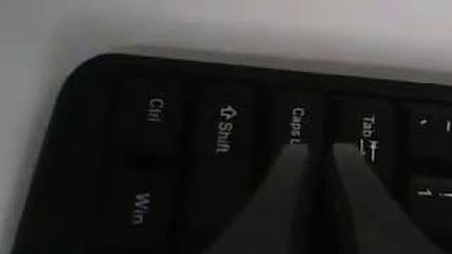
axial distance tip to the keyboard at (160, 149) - 5.3 cm
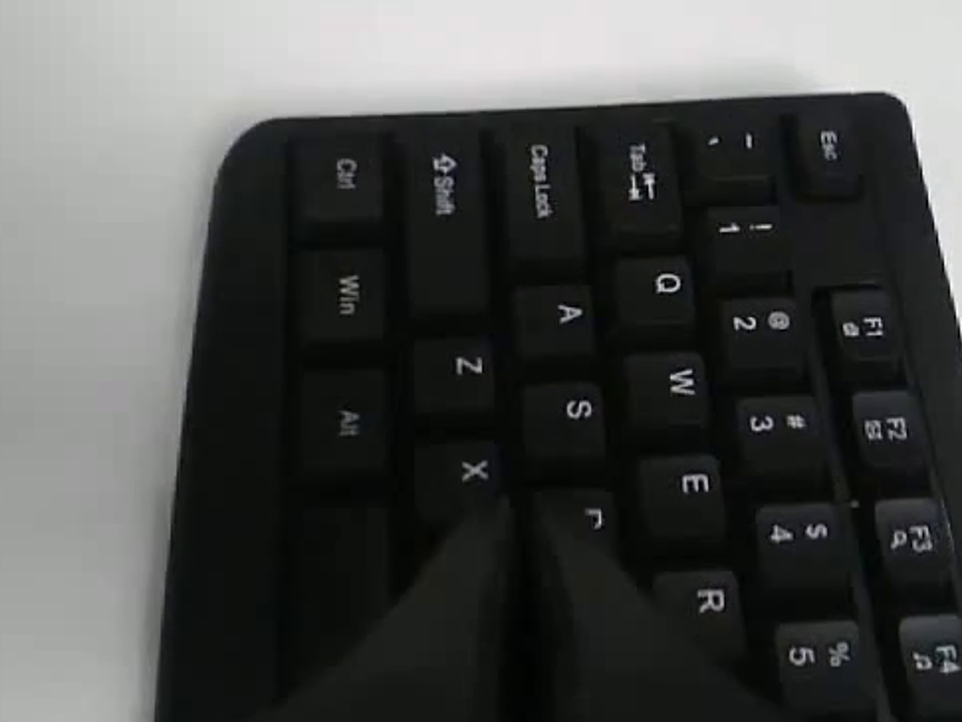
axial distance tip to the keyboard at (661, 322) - 6.8 cm
